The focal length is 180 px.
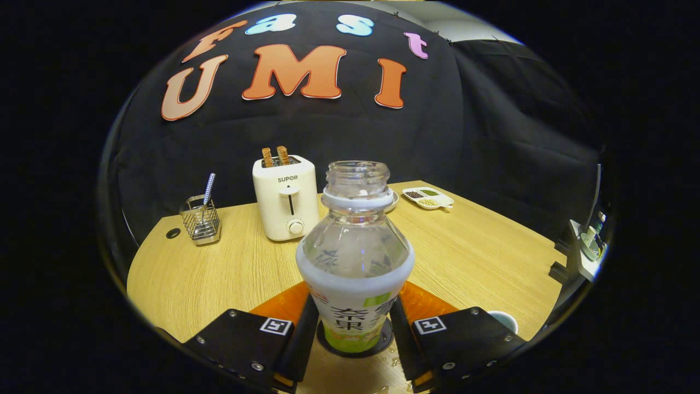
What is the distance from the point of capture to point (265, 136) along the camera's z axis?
18.92 inches

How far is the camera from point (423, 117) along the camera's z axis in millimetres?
749

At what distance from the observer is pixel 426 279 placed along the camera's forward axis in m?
0.25

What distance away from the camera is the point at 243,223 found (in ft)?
1.21

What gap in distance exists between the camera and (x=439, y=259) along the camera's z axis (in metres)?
0.29

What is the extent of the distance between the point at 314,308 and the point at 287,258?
207 millimetres

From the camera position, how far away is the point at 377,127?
658 mm

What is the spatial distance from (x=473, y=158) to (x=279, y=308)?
1.21 metres

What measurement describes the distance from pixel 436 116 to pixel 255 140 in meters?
0.87

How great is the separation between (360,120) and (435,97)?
1.740 ft

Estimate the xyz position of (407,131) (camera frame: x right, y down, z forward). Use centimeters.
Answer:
(24.0, -38.1, 73.5)

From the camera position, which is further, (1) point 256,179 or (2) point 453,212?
(2) point 453,212

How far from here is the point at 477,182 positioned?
0.92m

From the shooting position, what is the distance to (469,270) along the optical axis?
0.26m

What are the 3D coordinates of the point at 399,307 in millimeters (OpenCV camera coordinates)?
(28, 74, 92)

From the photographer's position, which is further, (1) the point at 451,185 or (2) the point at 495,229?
(1) the point at 451,185

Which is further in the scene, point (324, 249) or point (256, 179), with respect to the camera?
point (256, 179)

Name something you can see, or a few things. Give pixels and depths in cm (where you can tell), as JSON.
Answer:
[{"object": "wooden table", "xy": [482, 257], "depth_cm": 28.8}, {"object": "orange mat", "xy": [424, 303], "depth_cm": 9.3}, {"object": "white cup", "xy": [504, 320]}, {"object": "wire holder", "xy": [201, 220]}, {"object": "cream toaster", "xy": [286, 202], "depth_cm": 27.9}, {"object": "dark round coaster", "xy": [384, 342]}]
